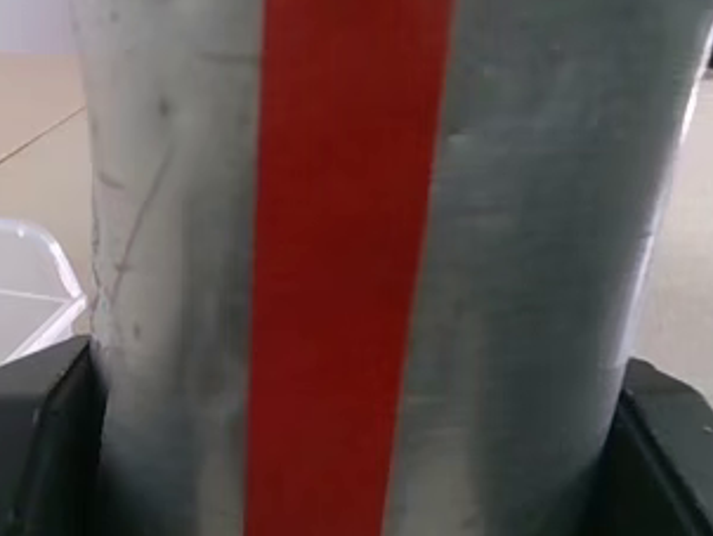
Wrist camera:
Please estimate how far the jar at (x=386, y=220) lies from the point at (x=36, y=478).
1. 6.9 cm 2. 10.2 cm 3. 3.1 cm 4. 4.7 cm
-> 3
What distance is the jar at (x=386, y=220) from the camera at?
1. 12.0 cm 2. 6.1 cm
-> 2
What distance separates the point at (x=393, y=331) from the camera?
1. 4.5 cm 2. 6.4 cm
-> 2
distance camera the point at (x=41, y=393)
1. 7.4 cm 2. 3.7 cm
-> 1
Is the gap between the camera and the point at (x=197, y=487) smaller than 5.3 cm?
1. Yes 2. No
-> 2
How much distance lies between the point at (x=393, y=331) and the point at (x=116, y=305), point to point?
1. 3.9 cm 2. 2.1 cm
-> 2
Please tell me the depth of the point at (x=449, y=395) as seen from the camera.
1. 3.2 cm 2. 6.7 cm 3. 13.8 cm
-> 2
Depth reading at the point at (x=116, y=305)?
1. 6.9 cm 2. 4.1 cm 3. 2.4 cm 4. 1.4 cm
-> 1
